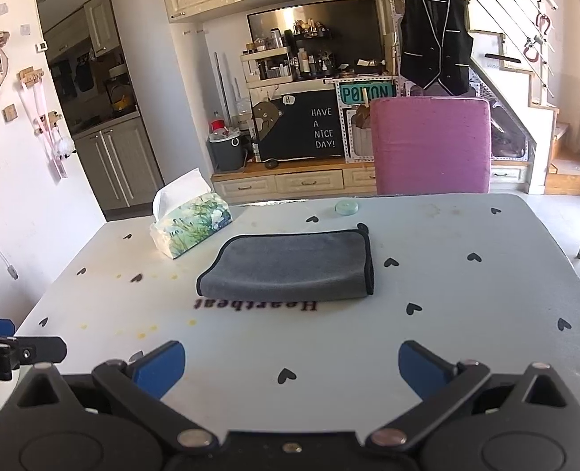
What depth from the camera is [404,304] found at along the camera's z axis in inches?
18.59

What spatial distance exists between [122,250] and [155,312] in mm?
299

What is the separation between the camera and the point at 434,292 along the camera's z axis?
47.8 cm

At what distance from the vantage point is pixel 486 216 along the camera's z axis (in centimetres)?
62.0

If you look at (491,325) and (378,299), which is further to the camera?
(378,299)

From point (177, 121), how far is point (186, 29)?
72.1 centimetres

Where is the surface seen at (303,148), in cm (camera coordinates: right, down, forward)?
(9.4, -61.7, 227.3)

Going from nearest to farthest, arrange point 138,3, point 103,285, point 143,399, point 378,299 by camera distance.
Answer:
point 143,399 < point 378,299 < point 103,285 < point 138,3

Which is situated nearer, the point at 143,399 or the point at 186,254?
the point at 143,399

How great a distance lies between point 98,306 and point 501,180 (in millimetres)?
2506

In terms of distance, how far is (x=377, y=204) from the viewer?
733 millimetres

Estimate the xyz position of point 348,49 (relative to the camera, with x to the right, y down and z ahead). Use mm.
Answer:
(420, -1374, 2119)

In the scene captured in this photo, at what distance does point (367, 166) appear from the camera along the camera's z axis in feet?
7.153

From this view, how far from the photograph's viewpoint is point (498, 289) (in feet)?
1.477

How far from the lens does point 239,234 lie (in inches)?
28.45

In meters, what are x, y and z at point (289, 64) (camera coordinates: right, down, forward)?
(-0.005, -1.160, 2.025)

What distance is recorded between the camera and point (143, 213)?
2.710m

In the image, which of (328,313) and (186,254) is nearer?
(328,313)

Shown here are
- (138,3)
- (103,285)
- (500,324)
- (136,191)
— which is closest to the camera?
(500,324)

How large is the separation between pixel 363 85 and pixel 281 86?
1.773ft

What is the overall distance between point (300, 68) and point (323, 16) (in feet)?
1.659

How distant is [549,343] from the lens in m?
0.342

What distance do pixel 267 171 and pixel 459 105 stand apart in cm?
138.6
